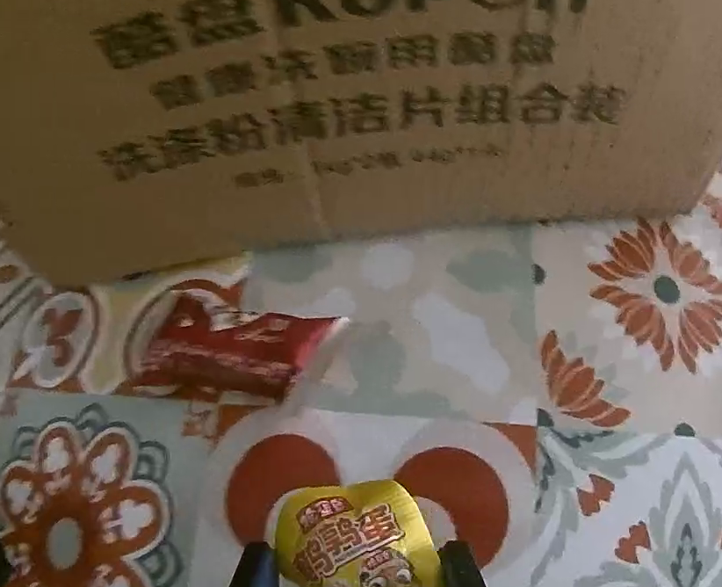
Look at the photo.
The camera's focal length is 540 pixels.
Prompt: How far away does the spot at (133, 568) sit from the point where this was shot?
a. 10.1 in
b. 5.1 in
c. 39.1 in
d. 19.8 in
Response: b

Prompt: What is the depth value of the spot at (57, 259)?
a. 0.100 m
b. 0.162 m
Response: b

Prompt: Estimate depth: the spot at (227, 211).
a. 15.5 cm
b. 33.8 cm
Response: a

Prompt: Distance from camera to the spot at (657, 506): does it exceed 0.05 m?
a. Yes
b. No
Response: a

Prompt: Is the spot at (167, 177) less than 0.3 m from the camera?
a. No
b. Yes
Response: b

